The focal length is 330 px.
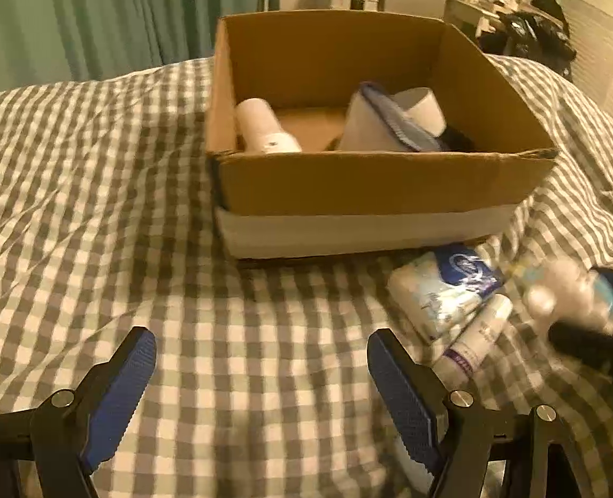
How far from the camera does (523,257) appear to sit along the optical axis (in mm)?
230

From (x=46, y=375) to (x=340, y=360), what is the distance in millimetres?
166

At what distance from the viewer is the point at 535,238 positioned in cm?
23.2

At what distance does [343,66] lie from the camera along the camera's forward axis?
0.944 feet

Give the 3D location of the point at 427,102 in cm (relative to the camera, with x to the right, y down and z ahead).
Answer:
(9.4, -10.8, 21.9)

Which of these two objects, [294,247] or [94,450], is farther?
[294,247]

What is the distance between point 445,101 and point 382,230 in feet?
0.64

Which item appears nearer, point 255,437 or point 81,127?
point 255,437

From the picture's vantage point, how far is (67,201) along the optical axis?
215 millimetres

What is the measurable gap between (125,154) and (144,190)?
5.7cm

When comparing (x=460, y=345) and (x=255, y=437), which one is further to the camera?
(x=460, y=345)

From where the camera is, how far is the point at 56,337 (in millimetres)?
149

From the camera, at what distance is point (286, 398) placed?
0.17 meters

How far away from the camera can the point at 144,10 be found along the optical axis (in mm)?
1487

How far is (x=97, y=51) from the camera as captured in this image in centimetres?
109.0

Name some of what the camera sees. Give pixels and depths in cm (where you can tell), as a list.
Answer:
- cardboard box (381, 187): 16.3 cm
- tissue pack (447, 289): 20.5 cm
- white bottle (266, 131): 24.7 cm
- small tube (480, 339): 19.6 cm
- tape ring (421, 109)

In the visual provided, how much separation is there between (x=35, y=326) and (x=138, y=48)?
2146 millimetres

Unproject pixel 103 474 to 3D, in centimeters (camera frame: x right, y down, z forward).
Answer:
(-8.4, 10.0, 9.8)
